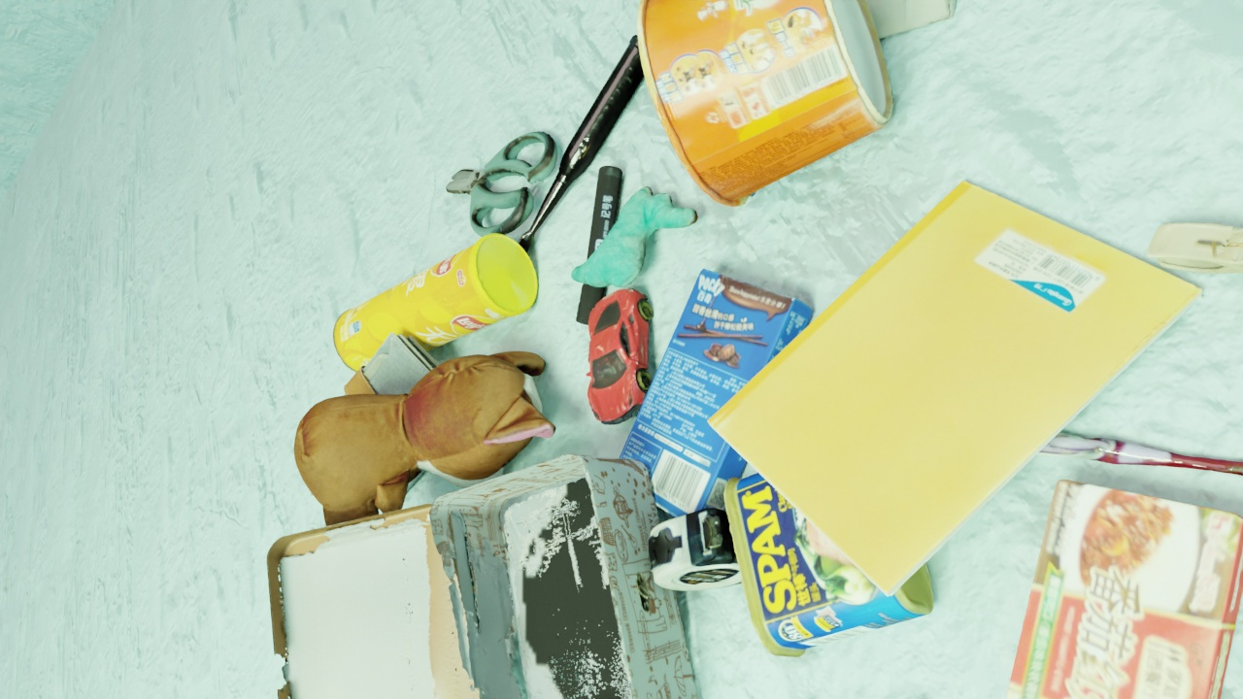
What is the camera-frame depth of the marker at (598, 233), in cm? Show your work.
Edge pixels: (612, 165), (587, 324)
Real size across the line of sight ≈ 12.8 cm
Size in pixels = √((612 - 587)² + (324 - 165)²) = 161 px
Focal length ≈ 890 px
Distance from the camera = focal length · real size / size in pixels = 890 · 12.8 / 161 = 70.8 cm
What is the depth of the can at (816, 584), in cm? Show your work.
Edge pixels: (740, 569), (929, 569)
Real size across the line of sight ≈ 10.3 cm
Size in pixels = 929 - 740 = 189 px
Distance from the camera = focal length · real size / size in pixels = 890 · 10.3 / 189 = 48.5 cm
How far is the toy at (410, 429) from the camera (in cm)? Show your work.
Edge pixels: (294, 449), (545, 368)
Real size across the line of sight ≈ 20.4 cm
Size in pixels = √((545 - 294)² + (449 - 368)²) = 264 px
Distance from the camera = focal length · real size / size in pixels = 890 · 20.4 / 264 = 68.8 cm
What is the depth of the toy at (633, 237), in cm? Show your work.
Edge pixels: (581, 283), (669, 195)
Real size across the line of sight ≈ 9.4 cm
Size in pixels = √((669 - 581)² + (283 - 195)²) = 124 px
Distance from the camera = focal length · real size / size in pixels = 890 · 9.4 / 124 = 67.5 cm
